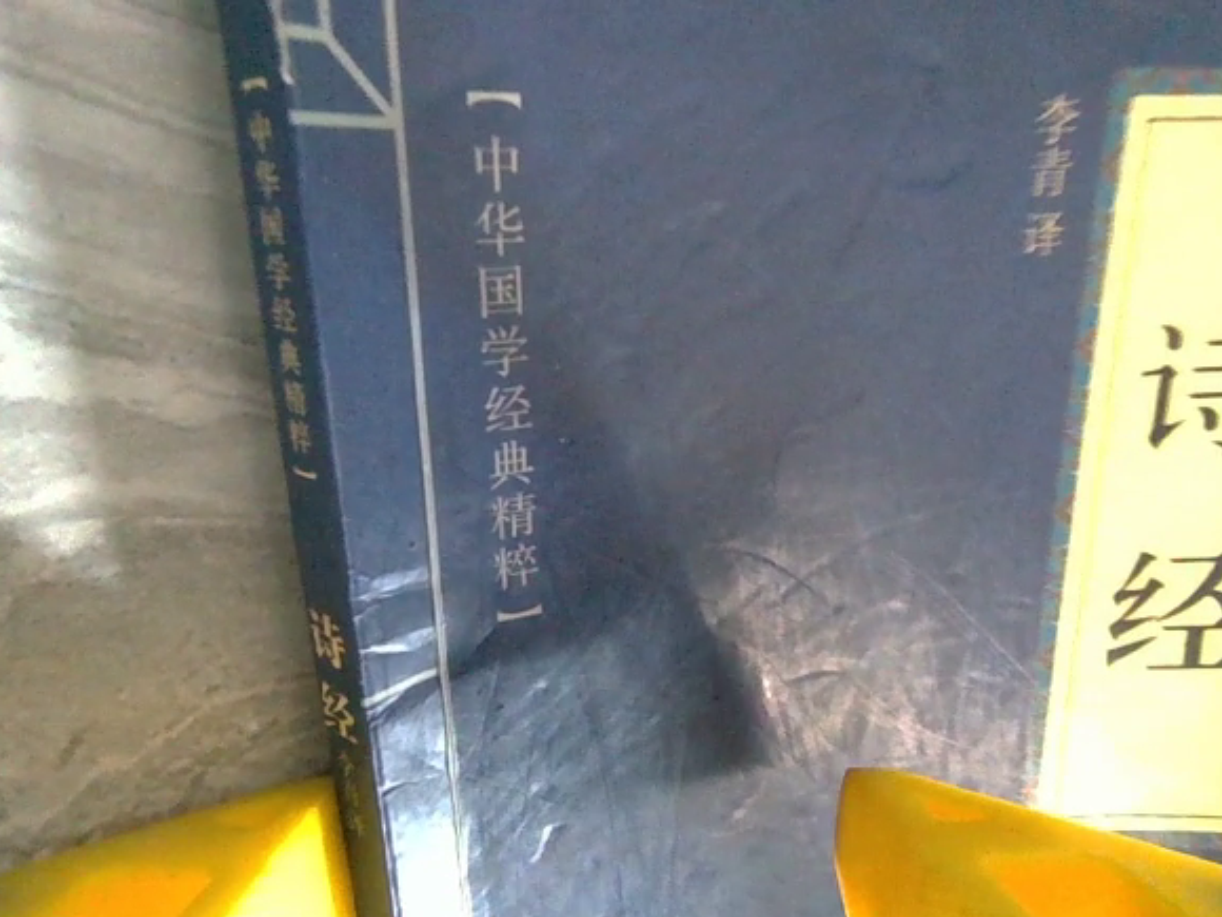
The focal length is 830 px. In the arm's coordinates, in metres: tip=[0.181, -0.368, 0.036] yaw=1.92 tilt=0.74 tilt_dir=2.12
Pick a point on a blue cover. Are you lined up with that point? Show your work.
Blue cover: pixel (744, 422)
Where the gripper would land, going straight down: (587, 812)
Offset right in the image ≈ 0.016 m
Offset up in the image ≈ 0.043 m
Image right, in the arm's axes = (cos(yaw), sin(yaw)) = (cos(1.92), sin(1.92)) = (-0.342, 0.940)
Image up, in the arm's axes = (-sin(yaw), cos(yaw)) = (-0.940, -0.342)
Move = offset right × image right + offset up × image up = 0.016 × (-0.342, 0.940) + 0.043 × (-0.940, -0.342) = (-0.046, 0.000) m
Goal = tip + move = (0.181, -0.368) + (-0.046, 0.000) = (0.135, -0.368) m
Length of the move = √((-0.046)² + 0.000²) = 0.046 m
Lined up (within 0.02 m)? 0.046 ≥ 0.02, so no
